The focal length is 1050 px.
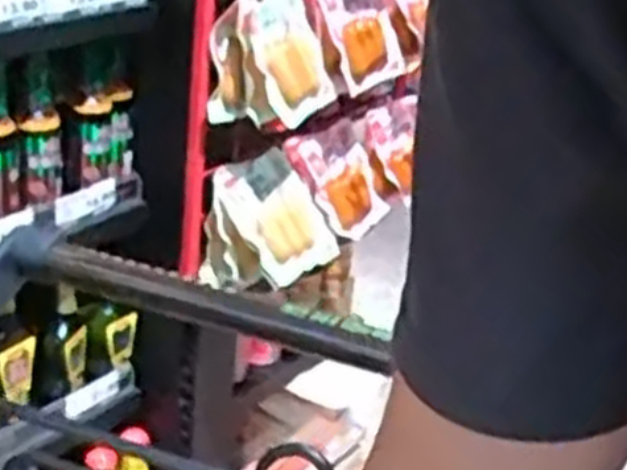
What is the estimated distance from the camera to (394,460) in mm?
378

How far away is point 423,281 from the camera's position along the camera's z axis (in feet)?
1.101

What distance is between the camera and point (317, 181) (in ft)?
4.351

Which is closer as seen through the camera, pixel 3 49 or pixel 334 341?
pixel 334 341

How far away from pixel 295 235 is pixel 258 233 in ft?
0.141

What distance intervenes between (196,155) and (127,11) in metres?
0.177

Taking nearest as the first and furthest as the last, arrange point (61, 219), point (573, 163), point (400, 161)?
1. point (573, 163)
2. point (61, 219)
3. point (400, 161)

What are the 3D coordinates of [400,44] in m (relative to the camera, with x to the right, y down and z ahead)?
(0.112, -0.246, 1.355)

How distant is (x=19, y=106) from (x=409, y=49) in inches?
21.18

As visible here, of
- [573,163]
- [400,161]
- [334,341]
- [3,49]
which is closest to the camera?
[573,163]

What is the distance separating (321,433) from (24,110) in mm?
799

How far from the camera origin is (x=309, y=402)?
5.482 ft

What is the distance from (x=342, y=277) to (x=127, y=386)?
393mm

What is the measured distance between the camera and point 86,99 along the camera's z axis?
3.848ft

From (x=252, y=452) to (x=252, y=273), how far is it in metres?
0.443

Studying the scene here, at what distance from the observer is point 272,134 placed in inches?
50.47

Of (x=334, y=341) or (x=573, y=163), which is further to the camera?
(x=334, y=341)

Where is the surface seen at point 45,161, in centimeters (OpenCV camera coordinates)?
(-29.2, -8.0, 113.3)

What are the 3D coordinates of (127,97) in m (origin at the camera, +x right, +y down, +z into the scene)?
(-0.219, -0.162, 1.224)

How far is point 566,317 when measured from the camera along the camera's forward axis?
0.300 meters

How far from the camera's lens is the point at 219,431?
4.884 feet

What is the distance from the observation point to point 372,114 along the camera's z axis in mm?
1456
